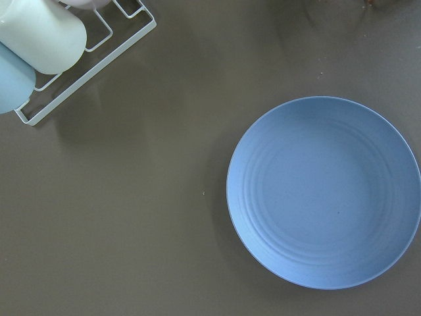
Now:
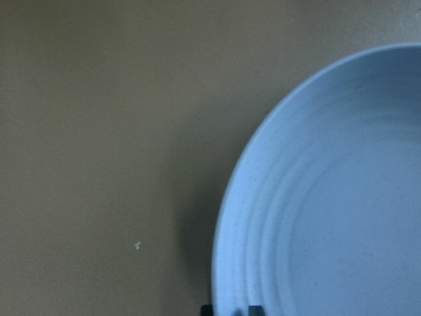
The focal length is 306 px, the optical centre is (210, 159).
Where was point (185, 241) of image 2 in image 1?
[220, 190]
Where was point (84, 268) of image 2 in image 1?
[182, 204]
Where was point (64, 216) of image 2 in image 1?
[172, 185]
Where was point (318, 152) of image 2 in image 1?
[271, 147]
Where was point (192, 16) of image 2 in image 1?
[212, 98]
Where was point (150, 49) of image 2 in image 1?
[197, 115]
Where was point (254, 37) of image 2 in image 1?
[239, 102]
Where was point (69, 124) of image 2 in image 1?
[170, 149]
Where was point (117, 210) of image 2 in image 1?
[192, 181]
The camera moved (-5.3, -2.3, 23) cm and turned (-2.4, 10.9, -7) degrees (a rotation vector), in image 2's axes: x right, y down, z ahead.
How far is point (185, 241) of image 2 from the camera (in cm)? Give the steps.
Match in image 1: (220, 190)
Lens distortion: small
Without the rotation = (220, 190) rotated by (2.4, -10.9, 7) degrees = (158, 175)
Shift in y = 175 − 241 = -66 px
Pixels from centre = 175 − 159 = 16 px
Depth = (focal length × move down − pixels from centre × move ahead) ÷ shift = (306 × (-2.3) − 16 × 23) ÷ (-66) = (-703.8 − 368) ÷ (-66) = -1071.8 ÷ (-66) = 16.2 cm
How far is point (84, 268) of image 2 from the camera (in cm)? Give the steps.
Match in image 1: (182, 204)
Lens distortion: small
Without the rotation = (182, 204) rotated by (2.4, -10.9, 7) degrees = (117, 185)
Shift in y = 185 − 268 = -83 px
Pixels from centre = 185 − 159 = 26 px
Depth = (focal length × move down − pixels from centre × move ahead) ÷ shift = (306 × (-2.3) − 26 × 23) ÷ (-83) = (-703.8 − 598) ÷ (-83) = -1301.8 ÷ (-83) = 15.7 cm
